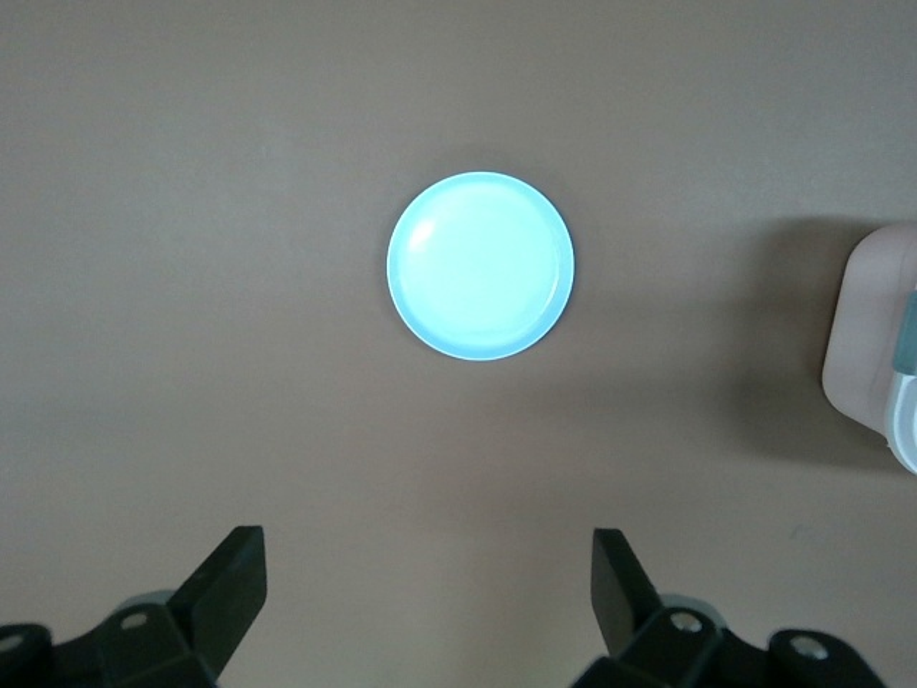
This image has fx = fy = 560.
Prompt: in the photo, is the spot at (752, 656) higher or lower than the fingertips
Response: lower

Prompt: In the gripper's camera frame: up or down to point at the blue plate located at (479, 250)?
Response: up

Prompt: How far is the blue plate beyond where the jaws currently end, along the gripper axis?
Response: 0.410m

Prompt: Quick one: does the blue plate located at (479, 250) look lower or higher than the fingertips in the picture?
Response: higher

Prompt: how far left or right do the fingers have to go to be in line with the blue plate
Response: 0.026m to the right

